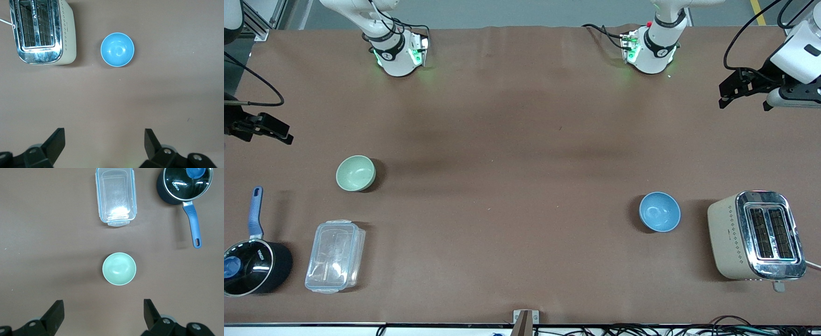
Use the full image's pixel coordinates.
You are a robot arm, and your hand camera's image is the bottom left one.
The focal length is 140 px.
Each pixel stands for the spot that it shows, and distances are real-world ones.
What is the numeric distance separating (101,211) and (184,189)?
305 millimetres

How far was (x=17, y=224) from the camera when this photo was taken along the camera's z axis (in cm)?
55.8

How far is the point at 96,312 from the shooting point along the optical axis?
60.4 centimetres

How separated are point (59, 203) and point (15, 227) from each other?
8.25 inches

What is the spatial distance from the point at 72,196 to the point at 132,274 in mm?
404

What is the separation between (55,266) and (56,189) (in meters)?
0.320

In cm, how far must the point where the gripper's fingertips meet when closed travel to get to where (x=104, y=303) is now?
46.8

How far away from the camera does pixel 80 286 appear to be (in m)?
0.591

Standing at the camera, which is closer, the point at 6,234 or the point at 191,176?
the point at 191,176

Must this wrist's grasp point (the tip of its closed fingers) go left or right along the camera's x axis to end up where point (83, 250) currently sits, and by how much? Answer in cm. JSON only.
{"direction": "left", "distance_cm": 11.2}

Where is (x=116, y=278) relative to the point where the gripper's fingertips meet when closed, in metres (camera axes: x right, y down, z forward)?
(0.026, 0.050, 0.412)

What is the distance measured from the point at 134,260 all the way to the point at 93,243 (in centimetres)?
19.0

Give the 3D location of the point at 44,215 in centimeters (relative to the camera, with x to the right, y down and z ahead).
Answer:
(-28.3, -15.3, 55.4)

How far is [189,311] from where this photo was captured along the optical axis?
1.993 ft

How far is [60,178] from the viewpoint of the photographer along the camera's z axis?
537mm

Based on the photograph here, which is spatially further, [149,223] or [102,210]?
[149,223]

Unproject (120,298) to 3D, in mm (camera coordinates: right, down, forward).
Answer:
(32, 201, 599)

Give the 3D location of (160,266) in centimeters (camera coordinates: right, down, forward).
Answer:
(20.6, 5.9, 58.6)

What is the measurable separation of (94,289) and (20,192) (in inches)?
19.79

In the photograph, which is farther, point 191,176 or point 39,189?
point 39,189

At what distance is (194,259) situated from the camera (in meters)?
0.582

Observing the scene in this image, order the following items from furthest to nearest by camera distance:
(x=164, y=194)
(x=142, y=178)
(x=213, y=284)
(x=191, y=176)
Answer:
(x=213, y=284) > (x=142, y=178) > (x=164, y=194) > (x=191, y=176)

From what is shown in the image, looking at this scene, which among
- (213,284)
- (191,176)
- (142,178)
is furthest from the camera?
(213,284)

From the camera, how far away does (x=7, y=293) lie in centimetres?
59.2

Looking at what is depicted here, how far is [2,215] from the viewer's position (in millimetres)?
553

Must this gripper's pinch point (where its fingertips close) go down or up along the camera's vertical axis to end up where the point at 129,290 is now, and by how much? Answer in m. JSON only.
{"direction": "down", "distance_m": 0.105}

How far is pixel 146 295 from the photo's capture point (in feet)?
1.964
